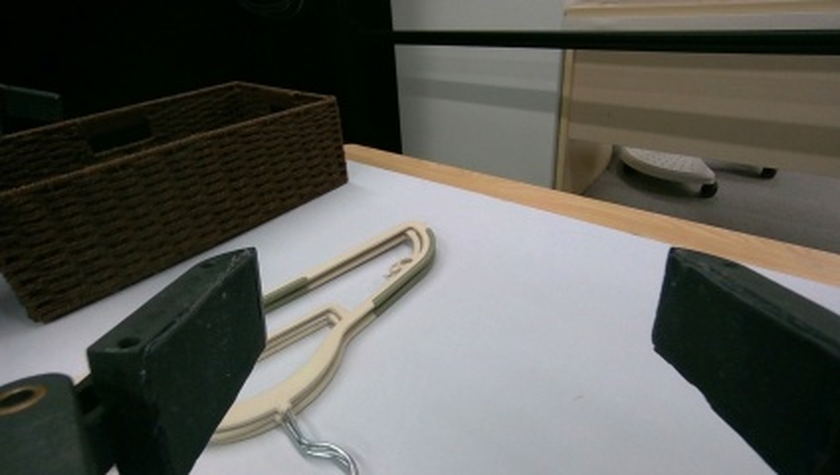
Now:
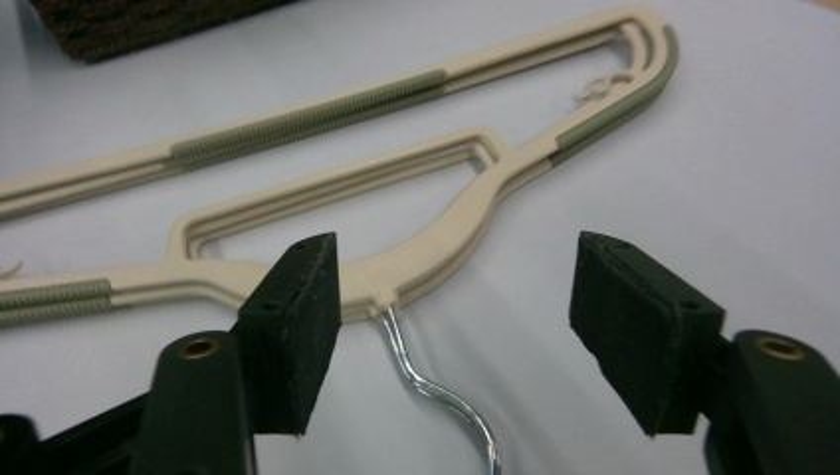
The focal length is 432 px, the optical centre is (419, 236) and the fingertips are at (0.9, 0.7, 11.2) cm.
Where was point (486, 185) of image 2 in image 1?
[336, 333]
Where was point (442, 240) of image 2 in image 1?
[314, 368]
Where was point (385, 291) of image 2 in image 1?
[283, 402]
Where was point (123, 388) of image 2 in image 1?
out of view
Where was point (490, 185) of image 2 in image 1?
[338, 333]
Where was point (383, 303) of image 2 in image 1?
[282, 410]
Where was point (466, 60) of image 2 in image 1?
[319, 268]
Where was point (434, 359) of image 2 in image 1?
[320, 438]
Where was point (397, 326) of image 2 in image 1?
[294, 423]
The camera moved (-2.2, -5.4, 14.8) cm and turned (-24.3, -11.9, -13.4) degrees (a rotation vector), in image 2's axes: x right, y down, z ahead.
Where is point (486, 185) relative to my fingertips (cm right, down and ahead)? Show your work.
Same point in image 1: (336, 333)
Lens distortion: small
Without the rotation = (336, 333) rotated by (24.3, 11.9, 13.4) degrees = (429, 137)
Shift in x = 429 - 486 = -57 px
Pixels from centre = 429 - 419 = 10 px
Depth = (focal length * move right - pixels from centre * move ahead) / shift = (432 * (-2.2) - 10 * 14.8) / (-57) = (-950.4 - 148) / (-57) = -1098.4 / (-57) = 19.3 cm
Right of the camera = (x - centre x) * depth / focal length = (486 - 419) * 19.3 / 432 = 3.0 cm
Down from the camera = (y - centre y) * depth / focal length = (185 - 236) * 19.3 / 432 = -2.3 cm
From the fingertips = (right, down, depth) - fingertips = (3.0, -2.3, 19.3) - (0.9, 0.7, 11.2) = (2.1, -3.0, 8.1) cm
Is that point where the fingertips would close? no
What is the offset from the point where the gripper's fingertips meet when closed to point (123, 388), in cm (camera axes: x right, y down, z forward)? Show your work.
Same point in image 1: out of view, so can't triangulate
Estimated depth: about 16.0 cm
Right of the camera: about -11.1 cm
Down from the camera: about 5.7 cm
From the fingertips = (right, down, depth) - fingertips = (-11.1, 5.7, 16.0) - (0.9, 0.7, 11.2) = (-12.0, 5.0, 4.8) cm
Is that point where the fingertips would close? no
